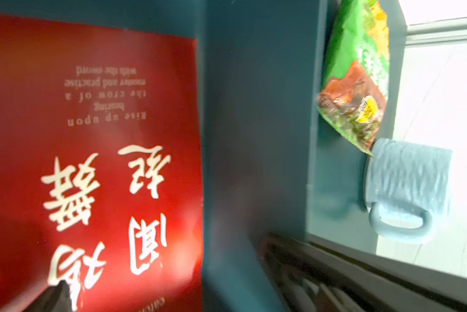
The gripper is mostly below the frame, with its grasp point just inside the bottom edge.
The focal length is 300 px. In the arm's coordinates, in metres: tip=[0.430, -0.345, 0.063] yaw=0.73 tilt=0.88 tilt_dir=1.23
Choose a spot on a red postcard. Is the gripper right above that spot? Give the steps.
Red postcard: pixel (71, 102)
Where the gripper would land: (129, 267)
Gap right in the picture ≈ -0.021 m
Gap up in the picture ≈ 0.060 m
Picture right, in the arm's axes = (cos(yaw), sin(yaw)) = (cos(0.73), sin(0.73)) = (0.745, 0.667)
Picture up, in the arm's axes = (-sin(yaw), cos(yaw)) = (-0.667, 0.745)
Move = gap right × picture right + gap up × picture up = -0.021 × (0.745, 0.667) + 0.060 × (-0.667, 0.745) = (-0.056, 0.031) m
New position = tip + move = (0.430, -0.345) + (-0.056, 0.031) = (0.374, -0.314) m
Length of the move = √((-0.056)² + 0.031²) = 0.064 m
Lined up (within 0.02 m)? 0.064 ≥ 0.02, so no
